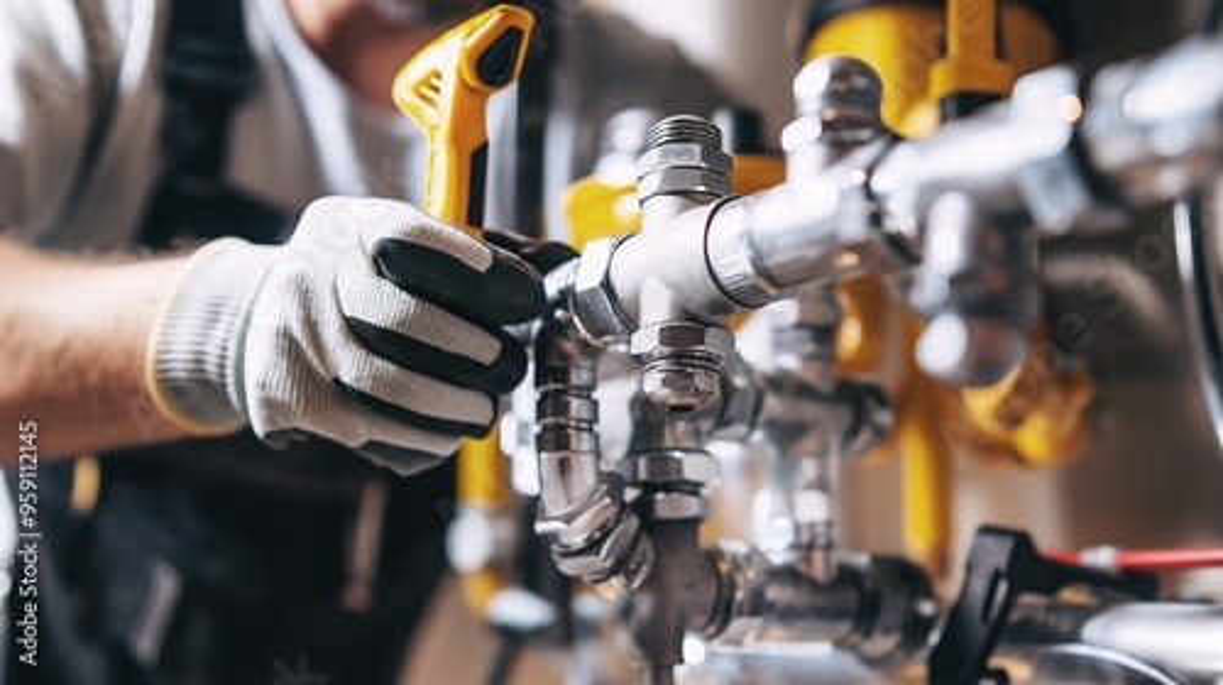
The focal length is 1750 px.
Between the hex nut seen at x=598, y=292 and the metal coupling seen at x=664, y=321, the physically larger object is the metal coupling.
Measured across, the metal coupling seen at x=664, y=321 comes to four centimetres.
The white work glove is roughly eleven centimetres across.
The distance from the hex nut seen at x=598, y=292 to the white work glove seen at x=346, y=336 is twelve centimetres.
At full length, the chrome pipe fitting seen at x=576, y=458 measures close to thirteen centimetres.
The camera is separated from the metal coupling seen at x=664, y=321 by sixty-seven centimetres.
